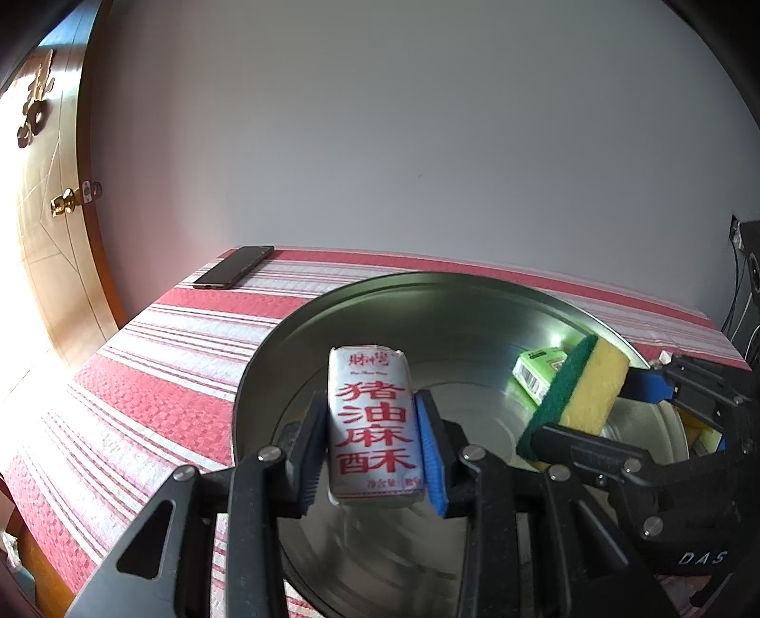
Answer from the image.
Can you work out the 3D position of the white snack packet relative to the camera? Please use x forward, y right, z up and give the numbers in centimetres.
(9.1, 0.1, -4.3)

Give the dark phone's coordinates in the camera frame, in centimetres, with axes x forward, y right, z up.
(43.5, -20.5, 10.9)

